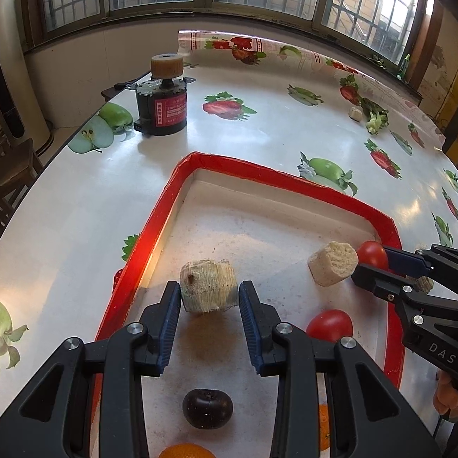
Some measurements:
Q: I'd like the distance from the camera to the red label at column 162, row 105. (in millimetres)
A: 197 mm
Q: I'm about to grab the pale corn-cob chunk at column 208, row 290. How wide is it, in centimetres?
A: 3.1 cm
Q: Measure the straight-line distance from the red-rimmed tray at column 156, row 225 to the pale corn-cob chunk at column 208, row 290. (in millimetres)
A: 58 mm
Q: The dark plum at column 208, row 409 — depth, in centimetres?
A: 8.5 cm
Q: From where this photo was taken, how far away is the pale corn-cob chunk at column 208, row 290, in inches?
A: 4.3 in
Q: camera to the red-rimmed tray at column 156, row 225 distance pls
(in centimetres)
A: 14.2 cm
